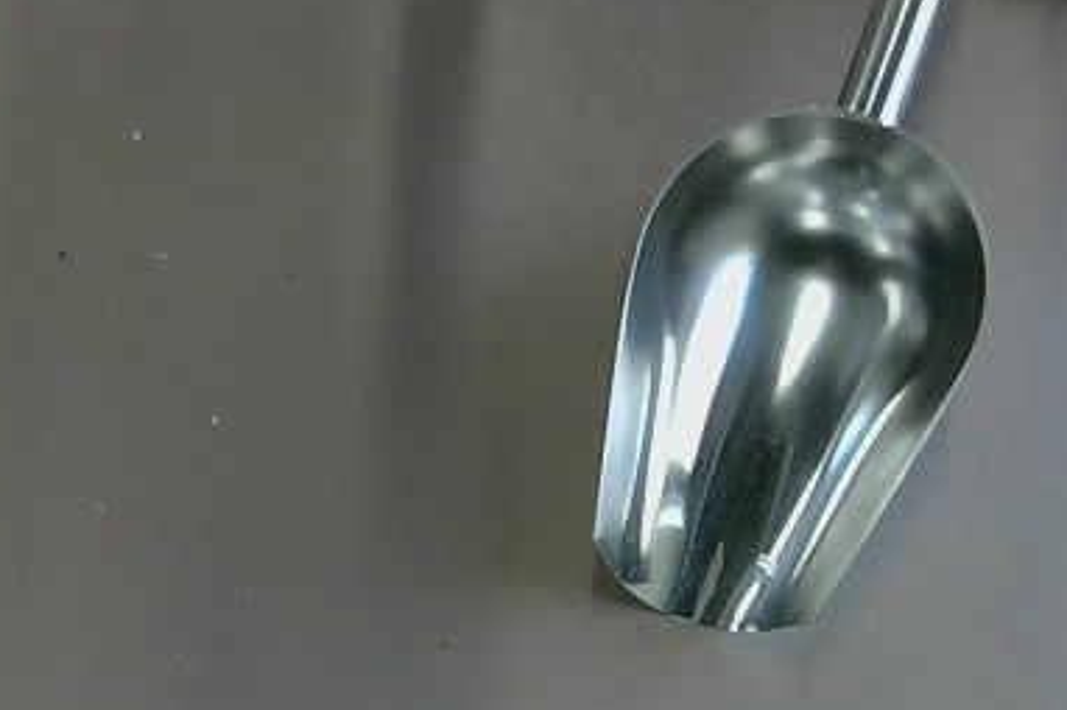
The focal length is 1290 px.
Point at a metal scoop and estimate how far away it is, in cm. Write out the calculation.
Location: (805, 280)
Edge pixels: (656, 205), (983, 260)
Size in pixels = √((983 − 656)² + (260 − 205)²) = 332 px
Physical size ≈ 9.4 cm
Depth = focal length × physical size ÷ size in pixels = 1290 × 9.4 ÷ 332 = 36.5 cm
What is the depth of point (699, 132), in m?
0.406
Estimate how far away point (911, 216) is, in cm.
36.9
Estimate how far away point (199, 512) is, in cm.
39.1
